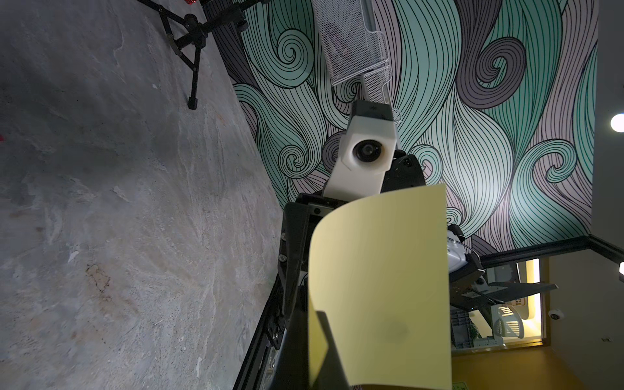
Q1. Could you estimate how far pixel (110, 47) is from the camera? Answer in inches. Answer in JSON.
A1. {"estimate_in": 12.1}

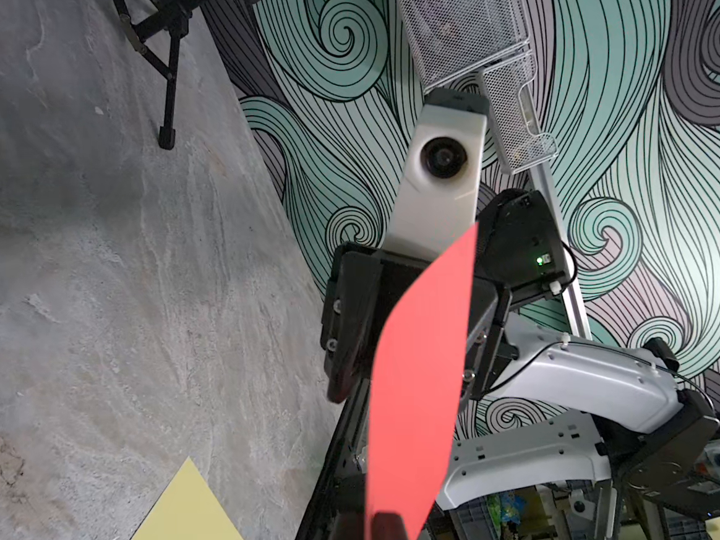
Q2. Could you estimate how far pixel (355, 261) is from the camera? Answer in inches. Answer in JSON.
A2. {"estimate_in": 9.3}

